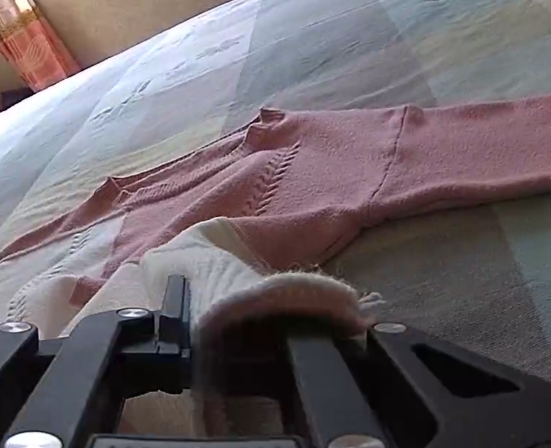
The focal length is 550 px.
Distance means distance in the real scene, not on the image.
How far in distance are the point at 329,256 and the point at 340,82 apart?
307mm

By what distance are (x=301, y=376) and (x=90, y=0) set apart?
2863 mm

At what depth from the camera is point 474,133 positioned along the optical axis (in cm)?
40.7

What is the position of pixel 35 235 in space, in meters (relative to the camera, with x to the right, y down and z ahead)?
(-0.281, 0.018, 0.604)

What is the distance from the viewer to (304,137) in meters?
0.52

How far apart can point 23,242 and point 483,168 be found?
50.4cm

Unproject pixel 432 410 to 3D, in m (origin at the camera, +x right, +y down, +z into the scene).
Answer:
(0.022, 0.025, 0.069)

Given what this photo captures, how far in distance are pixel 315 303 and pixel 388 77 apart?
518mm

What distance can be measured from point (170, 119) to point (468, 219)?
1.753ft

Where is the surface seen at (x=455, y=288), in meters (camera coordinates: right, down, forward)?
(0.104, 0.038, 0.302)

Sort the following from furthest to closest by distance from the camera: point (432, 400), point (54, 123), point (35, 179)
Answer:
point (54, 123)
point (35, 179)
point (432, 400)

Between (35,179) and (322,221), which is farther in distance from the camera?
(35,179)

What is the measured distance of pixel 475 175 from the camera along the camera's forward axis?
0.36 m

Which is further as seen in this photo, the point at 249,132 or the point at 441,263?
the point at 249,132

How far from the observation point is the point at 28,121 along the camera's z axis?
1286 mm

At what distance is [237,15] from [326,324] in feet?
4.38

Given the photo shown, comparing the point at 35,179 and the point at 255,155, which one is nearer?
the point at 255,155

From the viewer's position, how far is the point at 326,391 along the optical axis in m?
0.08

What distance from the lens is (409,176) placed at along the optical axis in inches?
15.39

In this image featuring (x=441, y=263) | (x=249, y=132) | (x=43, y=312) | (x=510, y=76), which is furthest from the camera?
(x=249, y=132)

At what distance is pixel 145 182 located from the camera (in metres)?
0.62

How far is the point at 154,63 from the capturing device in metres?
1.17

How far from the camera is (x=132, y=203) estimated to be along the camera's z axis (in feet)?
1.92
